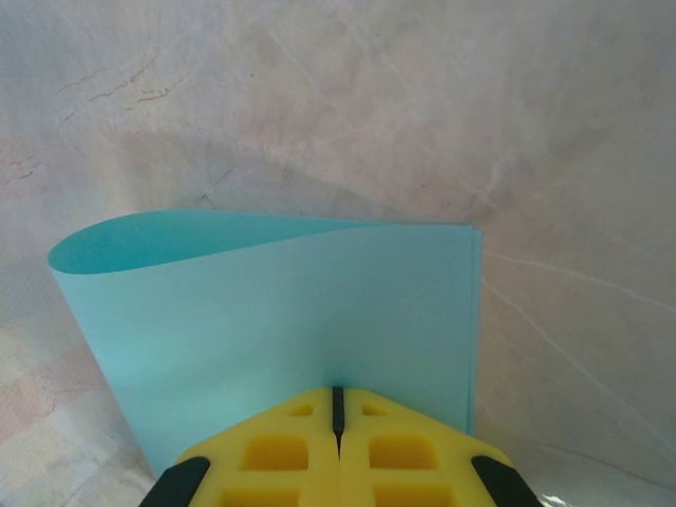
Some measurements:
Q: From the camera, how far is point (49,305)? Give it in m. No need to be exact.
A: About 0.16 meters from the camera.
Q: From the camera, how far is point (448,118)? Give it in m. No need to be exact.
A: About 0.06 meters from the camera.
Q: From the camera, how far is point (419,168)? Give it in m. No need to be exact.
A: About 0.07 meters from the camera.
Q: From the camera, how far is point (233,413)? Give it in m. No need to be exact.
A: About 0.11 meters from the camera.
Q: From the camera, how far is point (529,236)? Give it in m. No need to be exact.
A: About 0.06 meters from the camera.
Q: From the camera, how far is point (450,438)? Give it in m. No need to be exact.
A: About 0.07 meters from the camera.
